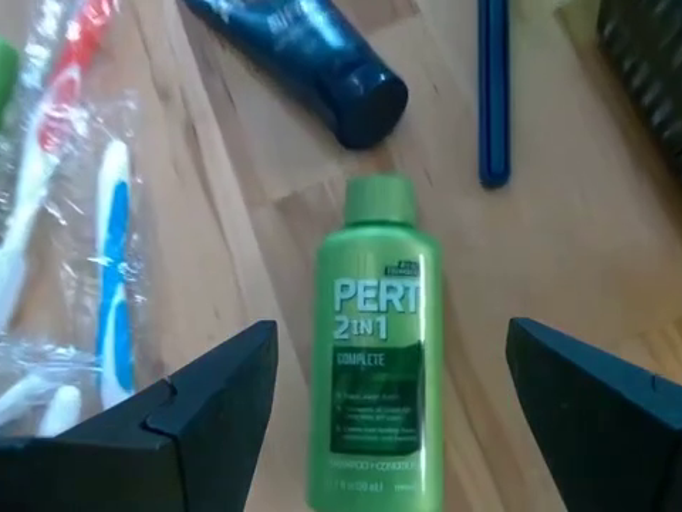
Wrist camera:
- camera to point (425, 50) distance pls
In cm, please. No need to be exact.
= 17
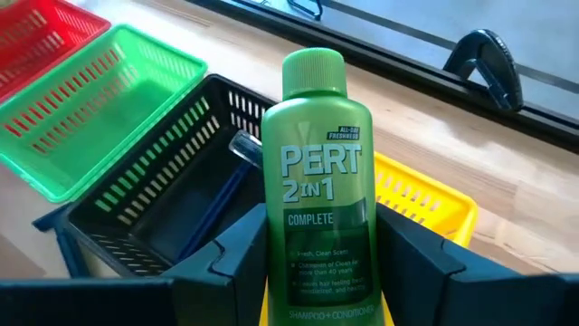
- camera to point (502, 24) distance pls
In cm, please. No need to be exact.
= 143
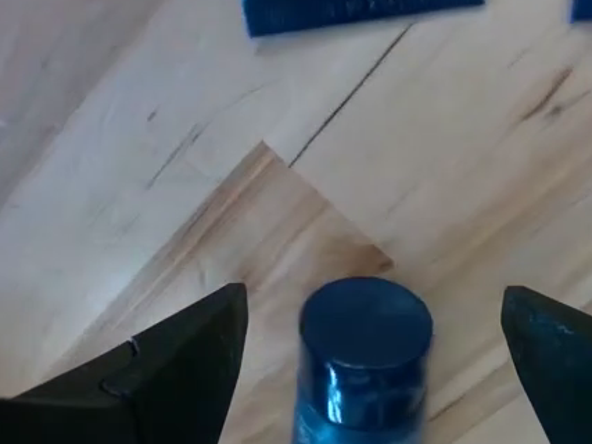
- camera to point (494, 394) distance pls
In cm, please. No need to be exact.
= 11
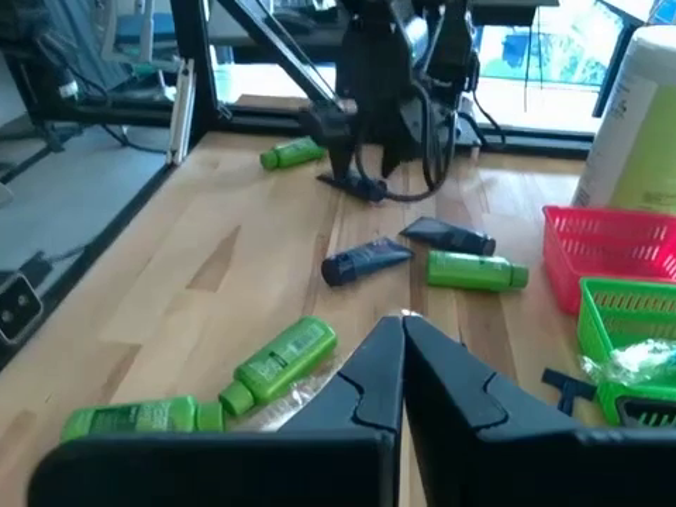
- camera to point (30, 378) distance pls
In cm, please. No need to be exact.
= 36
